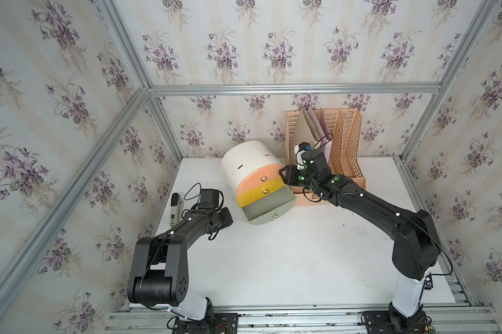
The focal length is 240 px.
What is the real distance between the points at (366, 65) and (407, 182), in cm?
58.6
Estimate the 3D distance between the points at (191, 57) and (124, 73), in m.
0.240
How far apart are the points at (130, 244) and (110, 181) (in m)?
0.251
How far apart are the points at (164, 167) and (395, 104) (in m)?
1.108
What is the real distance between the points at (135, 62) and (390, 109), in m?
1.056
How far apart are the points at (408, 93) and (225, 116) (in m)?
0.816
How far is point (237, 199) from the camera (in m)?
0.885
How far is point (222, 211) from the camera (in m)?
0.861
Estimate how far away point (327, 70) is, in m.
0.946
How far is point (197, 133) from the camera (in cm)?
116.2
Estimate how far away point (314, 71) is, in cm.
94.9
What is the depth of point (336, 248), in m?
0.912
